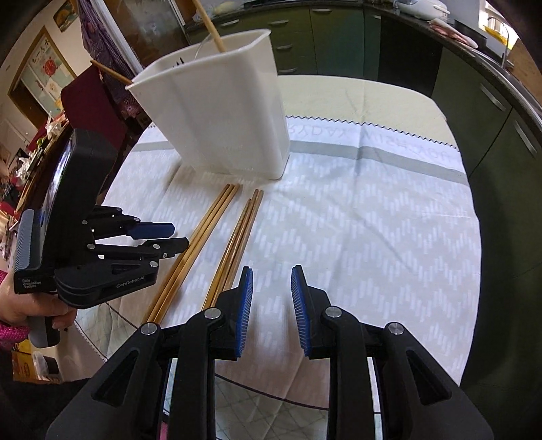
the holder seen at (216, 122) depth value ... 0.170 metres.
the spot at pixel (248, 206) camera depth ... 0.234 metres.
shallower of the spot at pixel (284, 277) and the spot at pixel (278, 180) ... The spot at pixel (284, 277).
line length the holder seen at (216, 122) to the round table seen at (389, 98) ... 0.305 metres.
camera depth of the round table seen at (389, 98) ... 0.272 metres.
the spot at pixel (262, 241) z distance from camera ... 0.213 metres.
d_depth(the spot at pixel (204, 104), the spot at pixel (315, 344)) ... 0.084 metres.
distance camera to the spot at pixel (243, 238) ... 0.218 metres.
